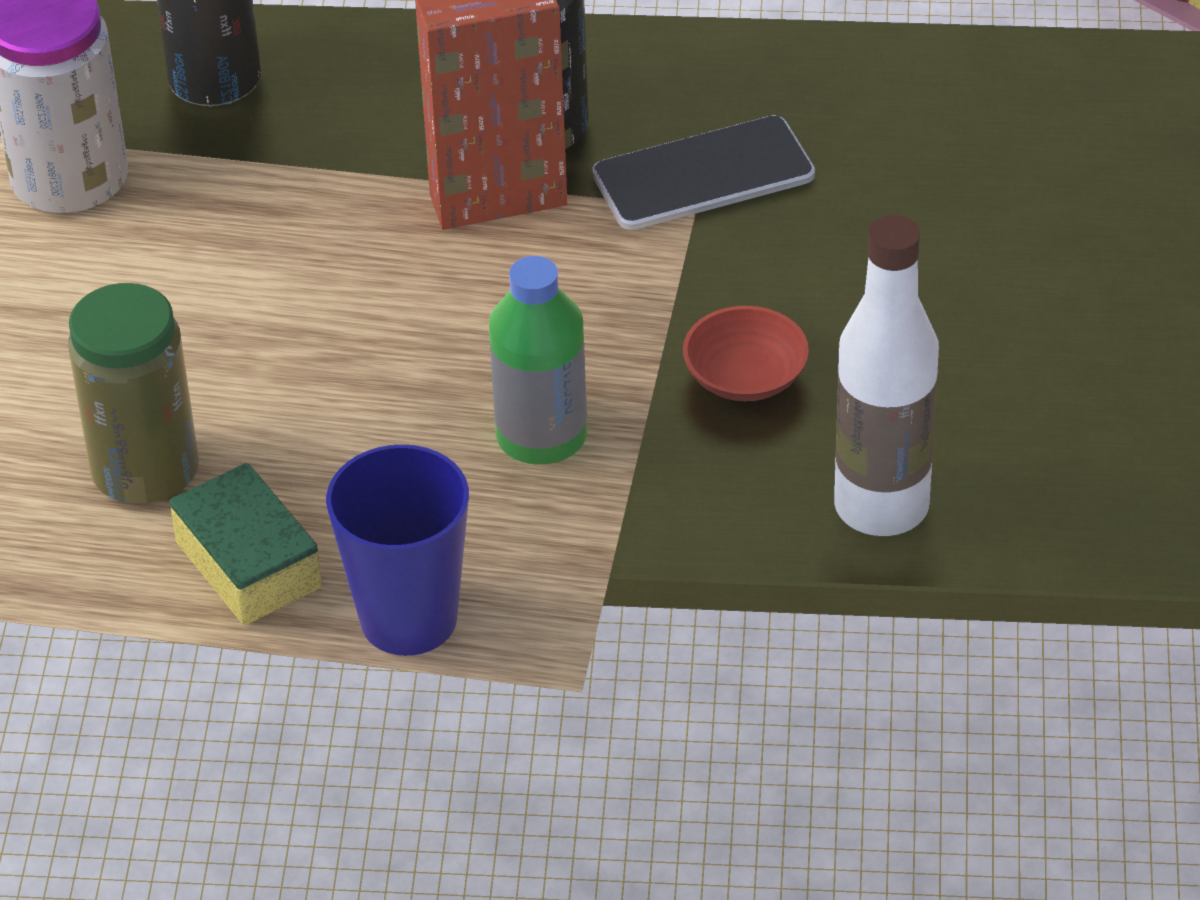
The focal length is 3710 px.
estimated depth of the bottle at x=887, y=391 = 2.23 m
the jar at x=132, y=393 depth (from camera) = 2.27 m
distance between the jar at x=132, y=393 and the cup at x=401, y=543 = 0.19 m
